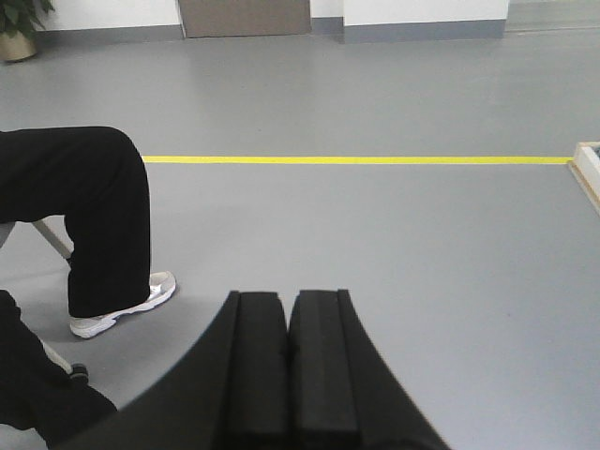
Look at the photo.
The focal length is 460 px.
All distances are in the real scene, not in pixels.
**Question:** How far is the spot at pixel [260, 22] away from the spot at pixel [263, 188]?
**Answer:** 6 ft

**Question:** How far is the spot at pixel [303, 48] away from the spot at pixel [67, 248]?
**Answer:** 7 ft

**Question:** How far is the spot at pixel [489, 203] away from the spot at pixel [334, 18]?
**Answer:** 7 ft

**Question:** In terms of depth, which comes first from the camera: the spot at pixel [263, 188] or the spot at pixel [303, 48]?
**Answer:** the spot at pixel [263, 188]

